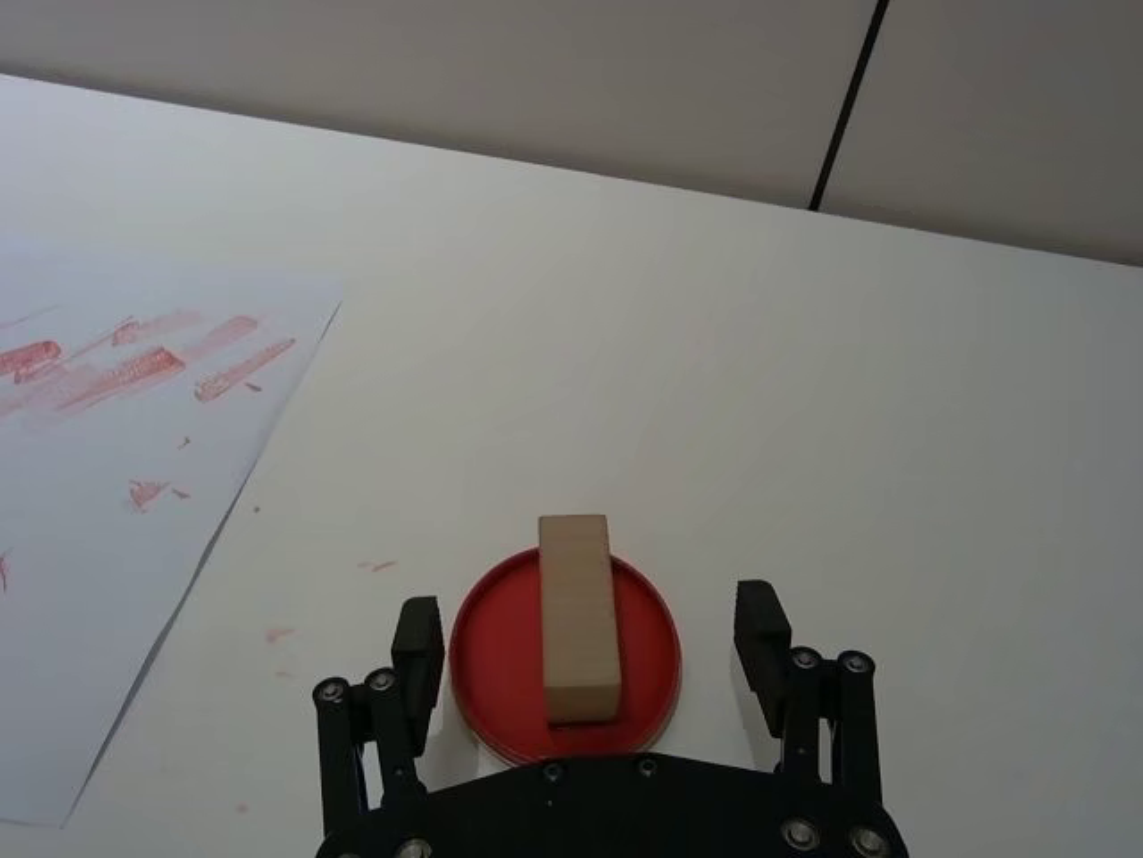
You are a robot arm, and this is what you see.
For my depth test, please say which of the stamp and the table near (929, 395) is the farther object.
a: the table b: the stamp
a
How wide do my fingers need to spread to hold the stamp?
1.7 cm
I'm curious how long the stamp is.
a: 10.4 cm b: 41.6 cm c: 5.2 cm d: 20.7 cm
c
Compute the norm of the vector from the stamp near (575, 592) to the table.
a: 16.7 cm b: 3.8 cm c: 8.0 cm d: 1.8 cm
a
